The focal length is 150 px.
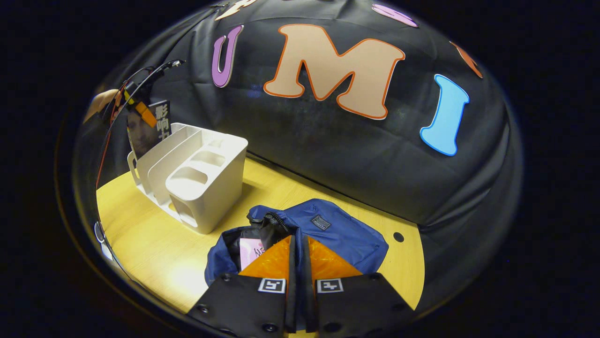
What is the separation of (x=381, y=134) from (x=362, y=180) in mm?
181

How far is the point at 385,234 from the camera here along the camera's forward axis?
1.368ft

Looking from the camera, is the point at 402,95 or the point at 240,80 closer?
the point at 402,95

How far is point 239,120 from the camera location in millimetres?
493

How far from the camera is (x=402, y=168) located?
376mm

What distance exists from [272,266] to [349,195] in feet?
1.567

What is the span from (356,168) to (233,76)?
0.550m

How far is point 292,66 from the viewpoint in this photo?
0.995 feet

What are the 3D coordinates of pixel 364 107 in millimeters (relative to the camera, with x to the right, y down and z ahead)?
(163, -189, 321)

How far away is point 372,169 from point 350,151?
0.093 m

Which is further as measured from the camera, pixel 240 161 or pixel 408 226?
pixel 408 226

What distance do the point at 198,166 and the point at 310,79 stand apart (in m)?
0.359

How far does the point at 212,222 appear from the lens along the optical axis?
0.276 m

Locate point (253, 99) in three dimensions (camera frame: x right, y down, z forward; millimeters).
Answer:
(-152, -273, 419)

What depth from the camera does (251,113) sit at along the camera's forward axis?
0.458 m

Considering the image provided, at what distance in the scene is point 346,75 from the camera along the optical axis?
0.918 feet

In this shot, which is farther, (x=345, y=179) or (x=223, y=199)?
(x=345, y=179)

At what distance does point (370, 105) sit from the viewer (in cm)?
31.1

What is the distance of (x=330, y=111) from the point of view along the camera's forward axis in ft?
1.183

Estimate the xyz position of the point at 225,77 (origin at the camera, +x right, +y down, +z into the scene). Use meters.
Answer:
(-0.270, -0.392, 0.381)

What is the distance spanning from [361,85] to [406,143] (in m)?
0.213
